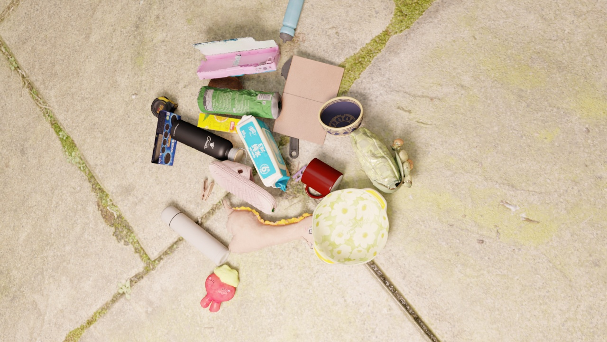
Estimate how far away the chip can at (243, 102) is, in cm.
115.2
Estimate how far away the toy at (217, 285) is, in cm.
118.5
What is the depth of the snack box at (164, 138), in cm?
123.5
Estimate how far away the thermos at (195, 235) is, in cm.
121.0
